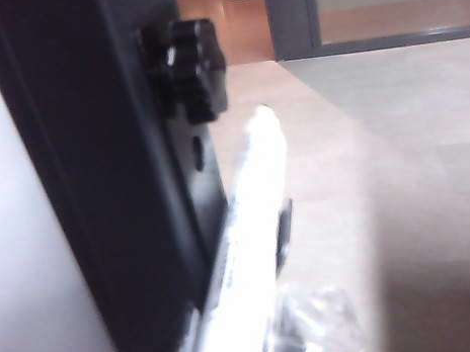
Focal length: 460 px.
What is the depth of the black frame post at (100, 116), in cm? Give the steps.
Physical size ≈ 4.5 cm
Edges: (27, 149), (224, 61)
Size in pixels = √((224 − 27)² + (149 − 61)²) = 216 px
Distance = focal length × physical size / size in pixels = 460 × 4.5 / 216 = 9.6 cm
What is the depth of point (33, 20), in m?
0.08
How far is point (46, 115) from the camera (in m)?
0.09
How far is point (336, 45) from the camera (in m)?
2.48
